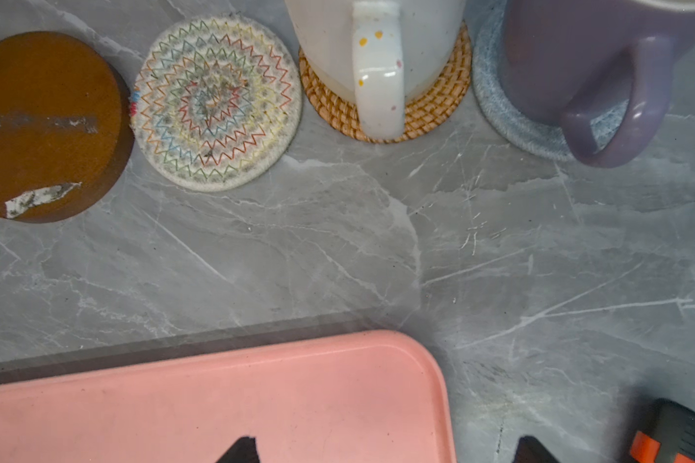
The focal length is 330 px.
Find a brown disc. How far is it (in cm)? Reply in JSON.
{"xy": [35, 130], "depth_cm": 19.4}
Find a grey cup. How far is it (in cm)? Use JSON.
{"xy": [594, 36], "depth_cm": 12.8}
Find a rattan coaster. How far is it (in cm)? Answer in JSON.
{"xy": [430, 110], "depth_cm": 19.8}
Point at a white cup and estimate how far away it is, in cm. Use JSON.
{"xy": [378, 30], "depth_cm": 10.9}
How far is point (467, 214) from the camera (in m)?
0.197
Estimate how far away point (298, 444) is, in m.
0.181
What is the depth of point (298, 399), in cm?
18.4
